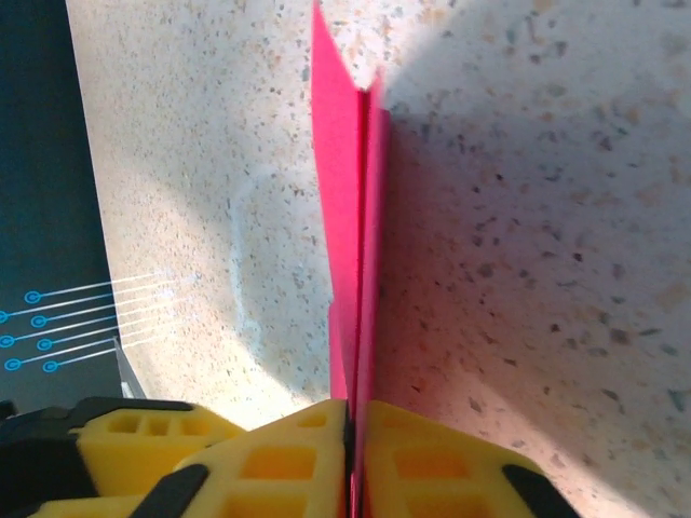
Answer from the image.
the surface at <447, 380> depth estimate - 111 millimetres
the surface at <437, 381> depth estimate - 114 millimetres
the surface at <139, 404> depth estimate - 156 millimetres
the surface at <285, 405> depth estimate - 195 millimetres
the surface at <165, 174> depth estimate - 274 millimetres
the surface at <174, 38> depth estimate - 218 millimetres
